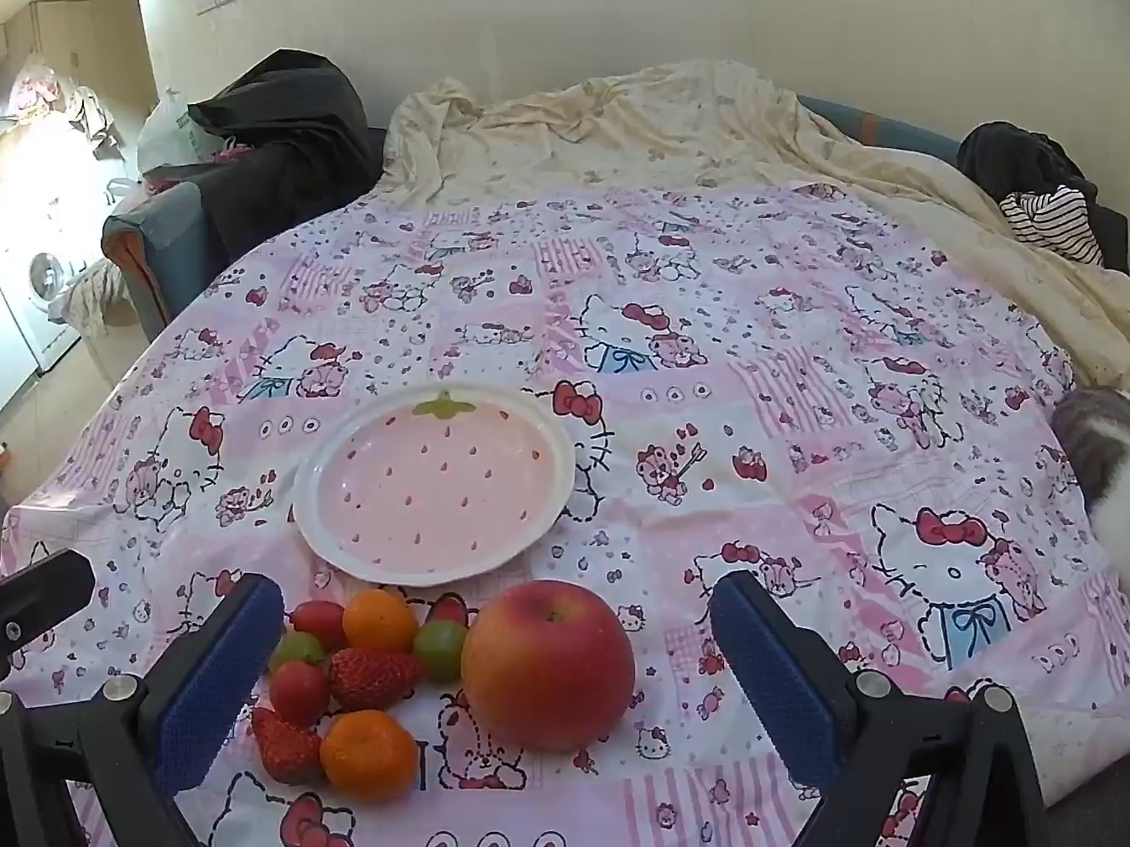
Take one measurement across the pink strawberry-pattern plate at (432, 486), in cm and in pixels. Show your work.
Physical size ≈ 19.7 cm
Edge pixels: (294, 495), (573, 475)
Size in pixels = sqrt((573 - 294)^2 + (495 - 475)^2) = 280 px
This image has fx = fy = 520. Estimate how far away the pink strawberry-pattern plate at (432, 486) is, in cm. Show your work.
Depth = focal length * physical size / size in pixels = 520 * 19.7 / 280 = 36.6 cm
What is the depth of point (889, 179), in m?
0.687
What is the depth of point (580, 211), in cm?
78.6
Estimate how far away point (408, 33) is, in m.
1.265
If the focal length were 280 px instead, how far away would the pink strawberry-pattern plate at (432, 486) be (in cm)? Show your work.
Depth = focal length * physical size / size in pixels = 280 * 19.7 / 280 = 19.7 cm
